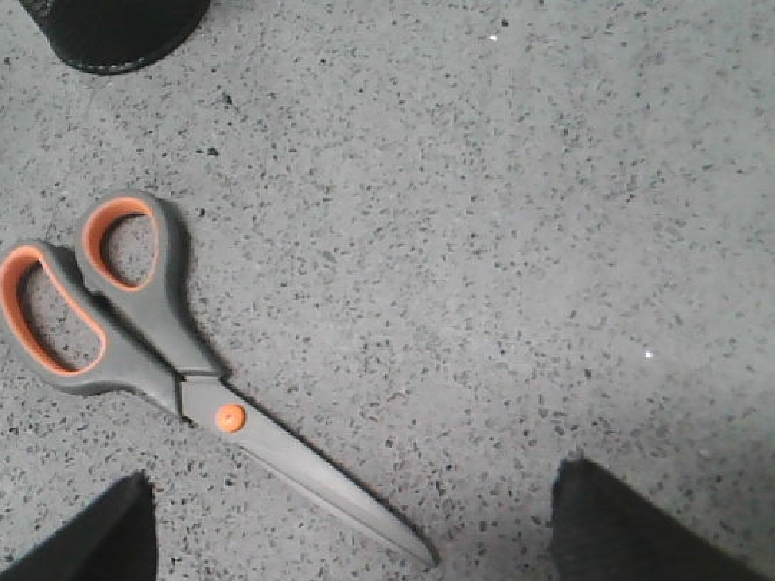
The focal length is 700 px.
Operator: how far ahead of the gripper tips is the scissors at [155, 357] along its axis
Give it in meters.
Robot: 0.134
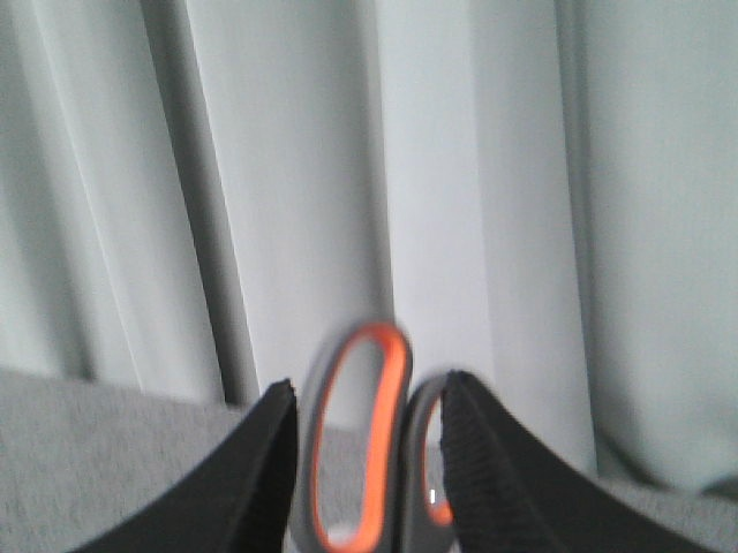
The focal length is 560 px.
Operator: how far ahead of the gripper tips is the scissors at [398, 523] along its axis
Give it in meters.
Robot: 0.036
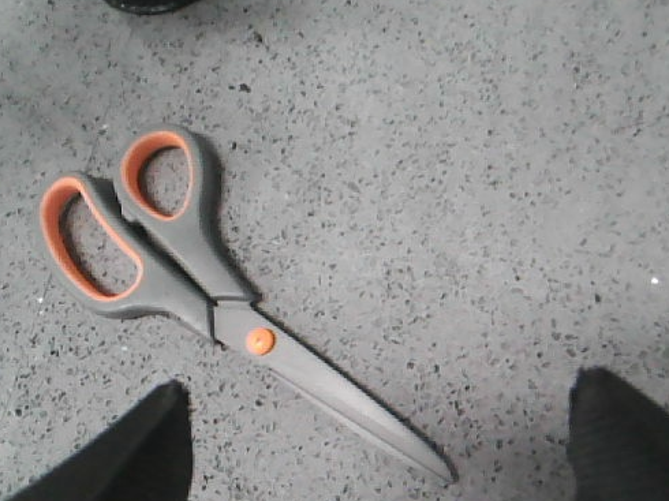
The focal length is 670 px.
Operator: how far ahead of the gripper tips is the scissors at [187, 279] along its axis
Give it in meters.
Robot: 0.138
